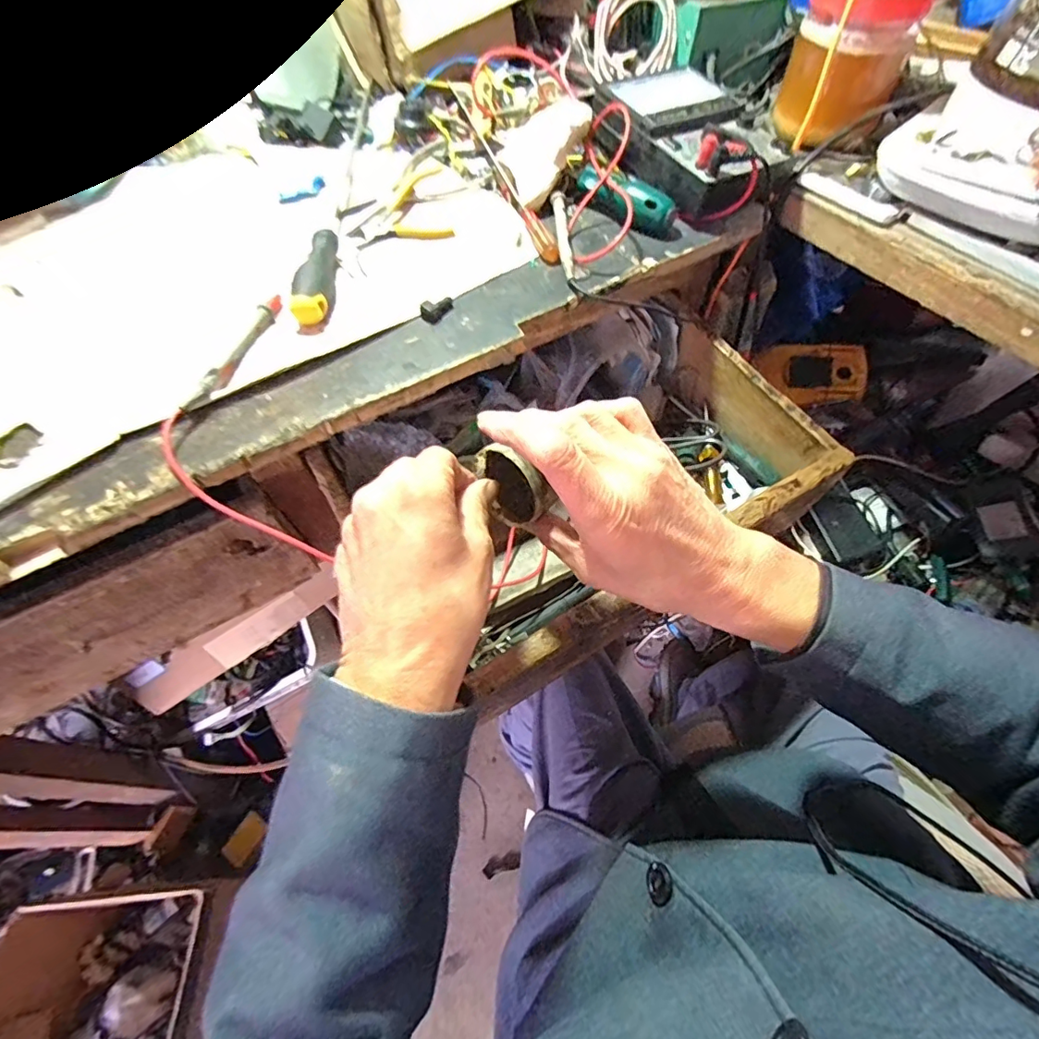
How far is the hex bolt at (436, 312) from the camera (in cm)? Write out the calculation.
Edges: (419, 307), (453, 307)
Real size parallel to the image plane ≈ 2.6 cm
Size in pixels = 453 − 419 = 34 px
Focal length ≈ 520 px
Distance from the camera = focal length × real size ÷ size in pixels = 520 × 2.6 ÷ 34 = 39.8 cm
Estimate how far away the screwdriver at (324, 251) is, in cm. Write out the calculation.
Edges: (367, 89), (324, 328)
Real size parallel to the image plane ≈ 21.9 cm
Size in pixels = √((367 − 324)² + (328 − 89)²) = 243 px
Distance from the camera = focal length × real size ÷ size in pixels = 520 × 21.9 ÷ 243 = 46.9 cm
